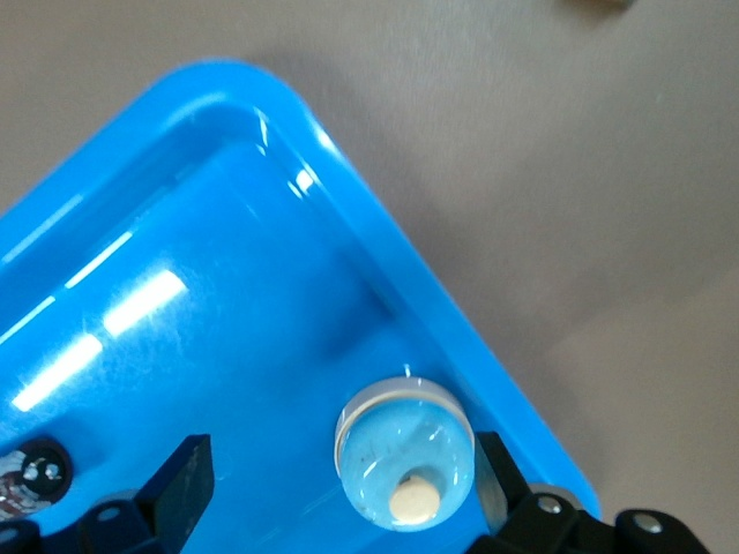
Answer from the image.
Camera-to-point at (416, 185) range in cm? 18.6 centimetres
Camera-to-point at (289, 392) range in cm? 20.5 centimetres
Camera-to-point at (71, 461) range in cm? 21.2 centimetres
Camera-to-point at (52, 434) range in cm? 20.9 centimetres
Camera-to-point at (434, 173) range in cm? 18.6 centimetres
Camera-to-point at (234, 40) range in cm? 17.2 centimetres
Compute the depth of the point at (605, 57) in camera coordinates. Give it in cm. 17.6 centimetres
